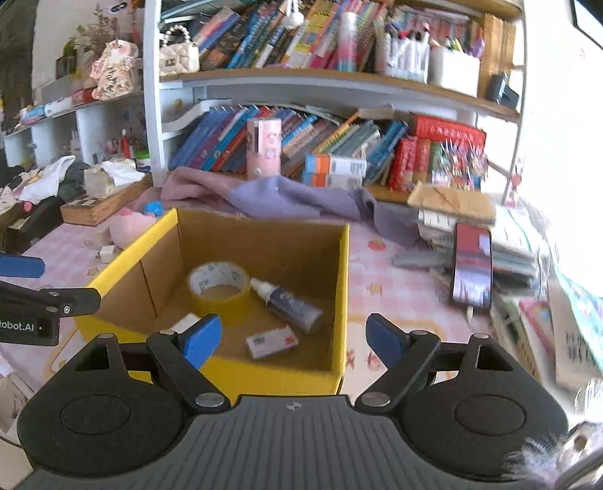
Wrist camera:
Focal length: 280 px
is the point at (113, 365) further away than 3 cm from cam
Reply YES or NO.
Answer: YES
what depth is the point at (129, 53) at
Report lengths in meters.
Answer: 0.537 m
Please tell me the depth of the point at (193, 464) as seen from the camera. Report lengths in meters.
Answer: 0.035 m
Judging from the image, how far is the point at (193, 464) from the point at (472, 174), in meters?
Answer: 0.760 m
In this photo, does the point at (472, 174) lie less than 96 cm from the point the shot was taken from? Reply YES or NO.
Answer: YES
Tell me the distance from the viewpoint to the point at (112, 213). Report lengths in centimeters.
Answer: 61.6 cm
